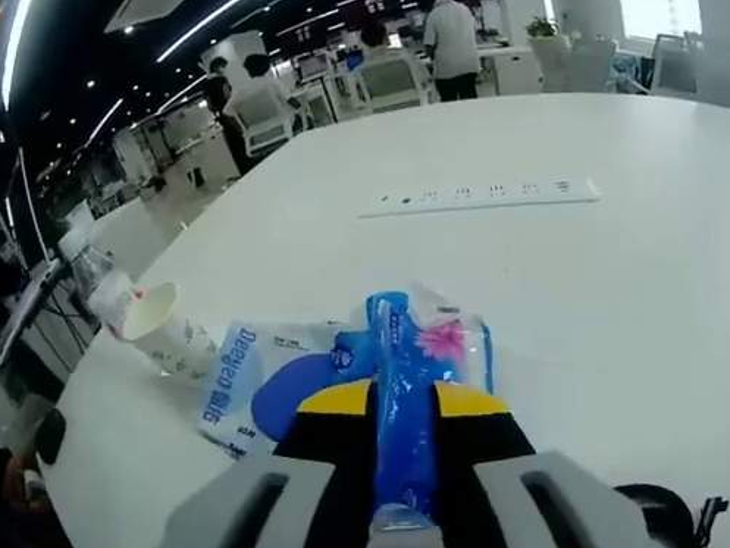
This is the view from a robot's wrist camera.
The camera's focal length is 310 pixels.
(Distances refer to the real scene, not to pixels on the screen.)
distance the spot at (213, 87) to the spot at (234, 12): 2.72 meters
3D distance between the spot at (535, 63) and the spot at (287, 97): 2.31 meters
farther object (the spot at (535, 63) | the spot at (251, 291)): the spot at (535, 63)
